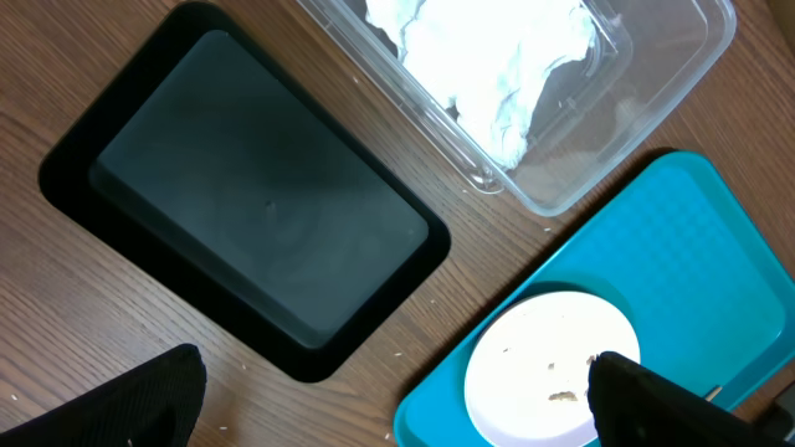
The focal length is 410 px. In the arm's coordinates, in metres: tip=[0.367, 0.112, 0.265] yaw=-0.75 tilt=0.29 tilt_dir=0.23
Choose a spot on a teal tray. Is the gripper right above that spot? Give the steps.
Teal tray: pixel (672, 255)
Spot straight below the gripper: (348, 200)
Gap right in the picture ~ 0.334 m
Gap up in the picture ~ -0.062 m
Picture right, in the arm's axes = (cos(yaw), sin(yaw)) = (cos(-0.75), sin(-0.75)) = (0.732, -0.682)
Picture up, in the arm's axes = (-sin(yaw), cos(yaw)) = (0.682, 0.732)
Move = gap right * picture right + gap up * picture up = 0.334 * (0.732, -0.682) + (-0.062) * (0.682, 0.732) = (0.202, -0.273) m
Goal = tip + move = (0.367, 0.112) + (0.202, -0.273) = (0.569, -0.161) m
Length of the move = sqrt(0.202**2 + (-0.273)**2) = 0.340 m
Lined up (within 0.02 m)? 0.340 >= 0.02, so no
